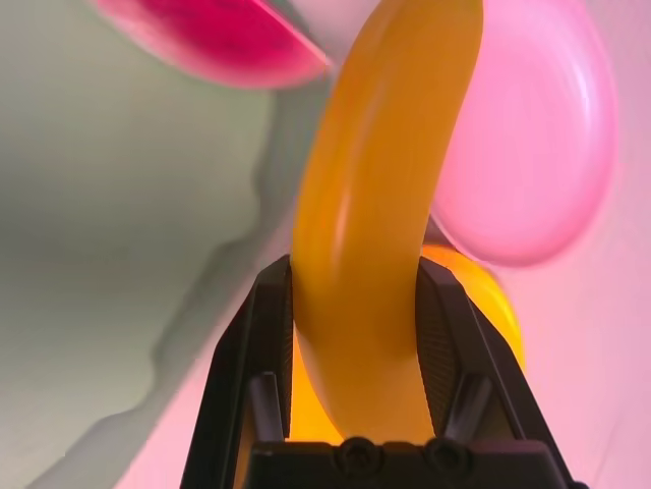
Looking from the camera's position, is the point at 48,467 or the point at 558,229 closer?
the point at 48,467

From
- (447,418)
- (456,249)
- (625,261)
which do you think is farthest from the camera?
(625,261)

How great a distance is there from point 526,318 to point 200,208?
0.250 metres

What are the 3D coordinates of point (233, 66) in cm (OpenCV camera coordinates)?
(-4.5, -9.2, 20.8)

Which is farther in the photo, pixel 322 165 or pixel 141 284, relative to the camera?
pixel 141 284

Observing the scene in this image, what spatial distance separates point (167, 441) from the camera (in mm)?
215

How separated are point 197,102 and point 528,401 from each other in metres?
0.193

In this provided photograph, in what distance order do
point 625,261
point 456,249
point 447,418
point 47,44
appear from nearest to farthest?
point 447,418, point 47,44, point 456,249, point 625,261

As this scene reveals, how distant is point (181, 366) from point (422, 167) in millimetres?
172

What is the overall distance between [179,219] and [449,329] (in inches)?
6.15

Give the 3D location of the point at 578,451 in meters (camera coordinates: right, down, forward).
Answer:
(0.219, 0.176, 0.336)

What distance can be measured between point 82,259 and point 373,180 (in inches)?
6.25

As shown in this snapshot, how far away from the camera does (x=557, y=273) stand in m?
0.311

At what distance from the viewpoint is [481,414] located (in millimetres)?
82

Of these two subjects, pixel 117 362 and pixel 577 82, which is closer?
pixel 117 362

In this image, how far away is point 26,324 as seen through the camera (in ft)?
0.604

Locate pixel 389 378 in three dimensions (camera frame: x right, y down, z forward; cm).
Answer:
(2.0, 3.9, 11.7)

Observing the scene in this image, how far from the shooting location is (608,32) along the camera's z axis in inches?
12.60

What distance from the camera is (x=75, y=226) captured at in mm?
189

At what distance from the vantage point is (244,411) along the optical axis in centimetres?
7.3

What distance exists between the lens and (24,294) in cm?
18.3

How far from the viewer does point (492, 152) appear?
274 mm

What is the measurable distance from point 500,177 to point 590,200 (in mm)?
82
